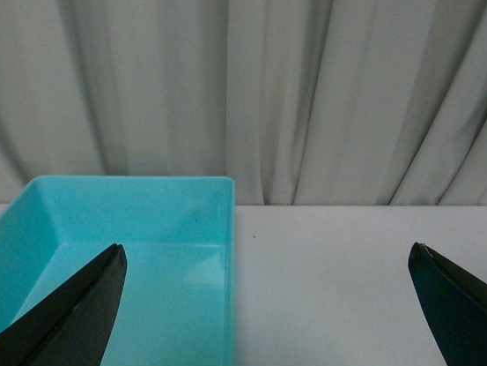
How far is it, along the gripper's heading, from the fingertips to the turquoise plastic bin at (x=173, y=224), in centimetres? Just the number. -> 28.1
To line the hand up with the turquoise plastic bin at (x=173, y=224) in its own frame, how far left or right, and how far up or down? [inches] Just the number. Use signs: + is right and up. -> -3.2, -8.4
